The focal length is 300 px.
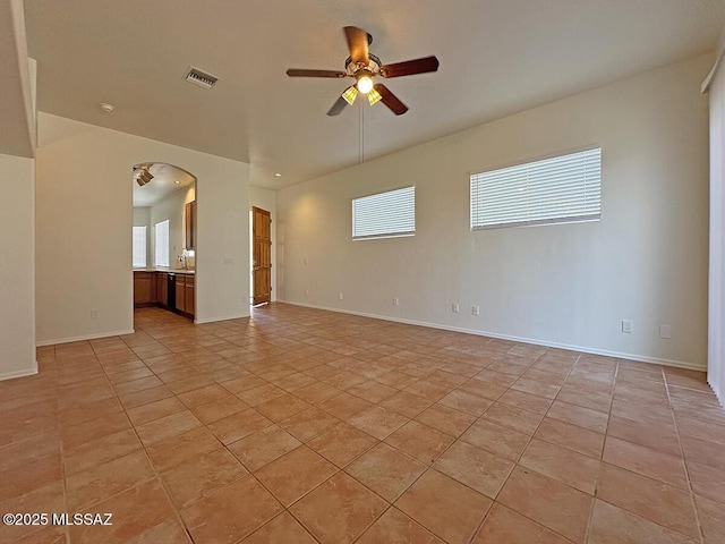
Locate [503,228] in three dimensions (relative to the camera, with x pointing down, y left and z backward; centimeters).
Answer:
(-59, -191, -407)

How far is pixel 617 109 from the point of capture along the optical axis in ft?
10.6

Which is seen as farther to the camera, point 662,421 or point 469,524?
point 662,421

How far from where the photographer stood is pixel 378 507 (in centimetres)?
128

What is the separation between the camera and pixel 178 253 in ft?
24.6

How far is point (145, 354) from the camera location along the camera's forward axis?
346 cm

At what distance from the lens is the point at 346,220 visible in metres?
6.28

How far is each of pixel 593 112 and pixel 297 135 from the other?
374cm

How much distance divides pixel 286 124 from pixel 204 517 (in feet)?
13.7

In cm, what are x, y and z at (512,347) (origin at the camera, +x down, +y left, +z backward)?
(93, -186, -371)

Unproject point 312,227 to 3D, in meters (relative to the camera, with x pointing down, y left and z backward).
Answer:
(-1.06, 1.19, -7.08)

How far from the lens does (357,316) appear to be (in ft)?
19.4

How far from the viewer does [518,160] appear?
3908 millimetres

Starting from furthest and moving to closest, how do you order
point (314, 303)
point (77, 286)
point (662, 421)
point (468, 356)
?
point (314, 303), point (77, 286), point (468, 356), point (662, 421)

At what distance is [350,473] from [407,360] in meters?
1.82

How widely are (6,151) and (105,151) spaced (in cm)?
178

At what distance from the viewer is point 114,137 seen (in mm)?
4266

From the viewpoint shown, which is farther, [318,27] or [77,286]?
[77,286]

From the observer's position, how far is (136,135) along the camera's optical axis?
4430 millimetres

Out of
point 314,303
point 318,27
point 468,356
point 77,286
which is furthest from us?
point 314,303

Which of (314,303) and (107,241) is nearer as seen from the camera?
(107,241)

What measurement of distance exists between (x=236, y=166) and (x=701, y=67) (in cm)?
622

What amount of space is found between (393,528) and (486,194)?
4.04 m
